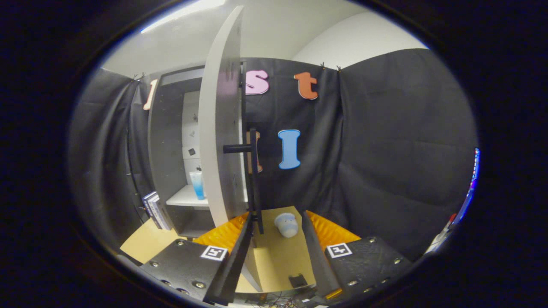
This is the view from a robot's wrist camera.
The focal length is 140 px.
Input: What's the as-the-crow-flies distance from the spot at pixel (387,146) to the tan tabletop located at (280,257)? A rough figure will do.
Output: 884 millimetres.
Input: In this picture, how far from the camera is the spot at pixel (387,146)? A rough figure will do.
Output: 625 millimetres.
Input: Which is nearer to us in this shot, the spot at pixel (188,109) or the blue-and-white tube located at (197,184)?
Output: The blue-and-white tube located at (197,184).
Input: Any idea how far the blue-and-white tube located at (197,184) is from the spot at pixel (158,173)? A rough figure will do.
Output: 188 millimetres.
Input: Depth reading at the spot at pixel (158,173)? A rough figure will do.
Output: 416 millimetres.
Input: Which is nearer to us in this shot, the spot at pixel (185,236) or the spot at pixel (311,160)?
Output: The spot at pixel (185,236).
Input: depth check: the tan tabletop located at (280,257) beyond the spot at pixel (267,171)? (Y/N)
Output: N.
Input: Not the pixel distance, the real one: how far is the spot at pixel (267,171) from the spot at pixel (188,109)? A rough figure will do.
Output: 737 millimetres.
